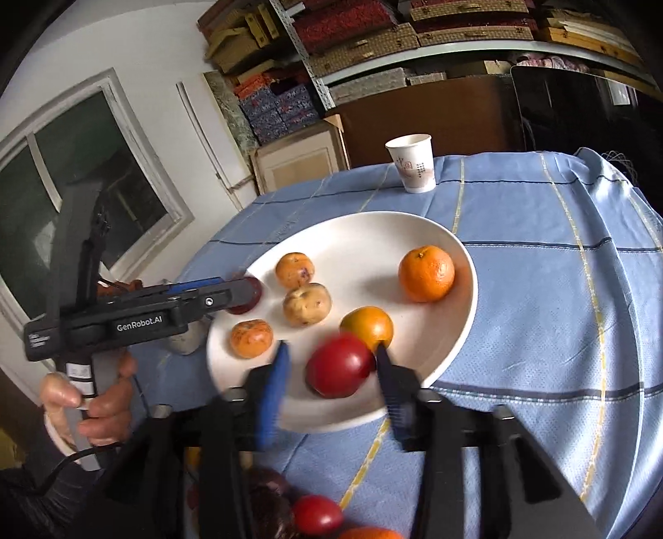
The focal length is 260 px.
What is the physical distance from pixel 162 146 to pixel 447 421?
5.213 ft

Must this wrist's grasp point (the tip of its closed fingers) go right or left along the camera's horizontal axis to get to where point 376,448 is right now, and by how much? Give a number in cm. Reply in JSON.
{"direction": "right", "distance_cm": 2.7}

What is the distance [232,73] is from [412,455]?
1954 millimetres

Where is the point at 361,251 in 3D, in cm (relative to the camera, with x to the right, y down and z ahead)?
(3.3, -3.7, 29.6)

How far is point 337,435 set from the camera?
15.8 centimetres

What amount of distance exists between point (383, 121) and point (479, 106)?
463mm

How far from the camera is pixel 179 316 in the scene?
117mm

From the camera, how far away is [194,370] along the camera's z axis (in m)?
0.265

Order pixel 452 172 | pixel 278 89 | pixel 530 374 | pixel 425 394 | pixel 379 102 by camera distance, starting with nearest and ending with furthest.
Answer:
pixel 425 394 → pixel 530 374 → pixel 452 172 → pixel 379 102 → pixel 278 89

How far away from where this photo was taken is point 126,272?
40.08 inches

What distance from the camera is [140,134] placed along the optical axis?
3.021 ft

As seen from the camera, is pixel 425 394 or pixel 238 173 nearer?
pixel 425 394

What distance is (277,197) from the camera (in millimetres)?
614

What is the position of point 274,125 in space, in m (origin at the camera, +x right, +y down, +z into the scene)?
(-0.372, -0.992, 1.365)

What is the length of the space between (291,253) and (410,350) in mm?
165

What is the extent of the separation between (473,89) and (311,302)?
1.133 meters

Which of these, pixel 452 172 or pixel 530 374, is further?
pixel 452 172

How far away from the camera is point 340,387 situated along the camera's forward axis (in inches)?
5.89

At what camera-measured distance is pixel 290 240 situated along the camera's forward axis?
32.6 cm

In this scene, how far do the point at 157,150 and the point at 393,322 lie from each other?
4.917 ft

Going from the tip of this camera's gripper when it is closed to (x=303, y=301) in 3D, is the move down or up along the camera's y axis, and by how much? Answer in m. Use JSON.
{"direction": "up", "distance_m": 0.021}

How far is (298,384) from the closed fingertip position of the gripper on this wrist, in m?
0.083

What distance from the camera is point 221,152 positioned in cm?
132.2

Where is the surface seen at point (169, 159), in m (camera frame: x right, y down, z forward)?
(-0.910, -0.684, 1.084)

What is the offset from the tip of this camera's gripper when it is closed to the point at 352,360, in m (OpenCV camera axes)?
(0.010, 0.011, 0.021)

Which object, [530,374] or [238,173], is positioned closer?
[530,374]

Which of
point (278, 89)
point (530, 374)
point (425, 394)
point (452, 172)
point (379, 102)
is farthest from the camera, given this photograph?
point (278, 89)
